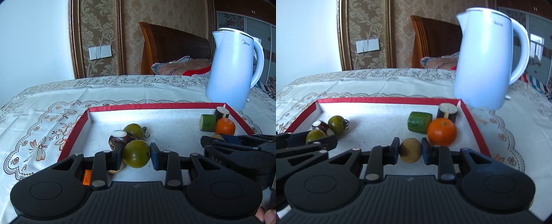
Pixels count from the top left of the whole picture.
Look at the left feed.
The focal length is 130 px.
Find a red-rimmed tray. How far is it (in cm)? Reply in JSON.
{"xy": [131, 106], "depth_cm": 25.9}
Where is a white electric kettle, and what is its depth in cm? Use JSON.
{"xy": [233, 69], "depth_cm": 26.6}
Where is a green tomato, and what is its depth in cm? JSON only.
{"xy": [137, 154], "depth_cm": 13.2}
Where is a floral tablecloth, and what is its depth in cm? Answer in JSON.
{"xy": [43, 110], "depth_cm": 32.5}
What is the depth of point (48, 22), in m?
0.536
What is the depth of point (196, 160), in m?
0.080
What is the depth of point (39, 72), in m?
0.678
